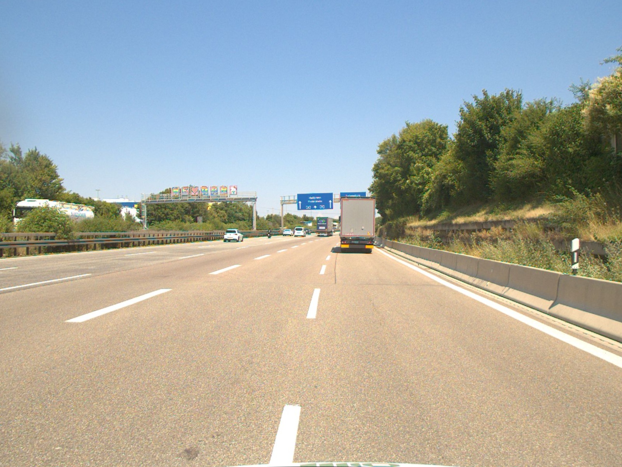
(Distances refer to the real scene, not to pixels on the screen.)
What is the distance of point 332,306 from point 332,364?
5.81m

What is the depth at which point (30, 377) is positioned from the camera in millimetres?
6677

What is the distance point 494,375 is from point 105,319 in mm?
6913

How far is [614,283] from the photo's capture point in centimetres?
1016

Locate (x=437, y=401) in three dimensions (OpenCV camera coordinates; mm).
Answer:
(1186, 1499, 5890)

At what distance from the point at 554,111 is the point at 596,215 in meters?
8.73

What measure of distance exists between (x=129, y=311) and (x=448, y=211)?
30085 millimetres

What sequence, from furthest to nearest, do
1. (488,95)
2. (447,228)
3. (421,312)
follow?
(447,228) → (488,95) → (421,312)

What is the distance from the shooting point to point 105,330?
9873 millimetres

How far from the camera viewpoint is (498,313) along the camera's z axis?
12.6m

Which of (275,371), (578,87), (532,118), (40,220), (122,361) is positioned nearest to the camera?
(275,371)

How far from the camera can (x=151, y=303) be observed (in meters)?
13.6

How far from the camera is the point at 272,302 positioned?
14028 millimetres

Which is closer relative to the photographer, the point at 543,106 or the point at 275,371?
the point at 275,371

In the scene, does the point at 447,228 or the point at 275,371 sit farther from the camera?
the point at 447,228

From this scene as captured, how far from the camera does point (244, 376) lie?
22.6ft

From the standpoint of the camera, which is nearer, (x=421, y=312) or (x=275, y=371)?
(x=275, y=371)

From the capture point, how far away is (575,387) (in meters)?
6.52

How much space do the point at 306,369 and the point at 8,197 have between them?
79.8 m

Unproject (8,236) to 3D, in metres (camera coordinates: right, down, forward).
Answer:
(-15.09, 0.13, 31.43)

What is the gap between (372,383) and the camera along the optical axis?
6.53 metres

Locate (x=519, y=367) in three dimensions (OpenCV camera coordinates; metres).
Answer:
(2.49, 1.52, 7.47)

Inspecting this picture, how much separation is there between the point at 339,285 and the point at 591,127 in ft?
26.7
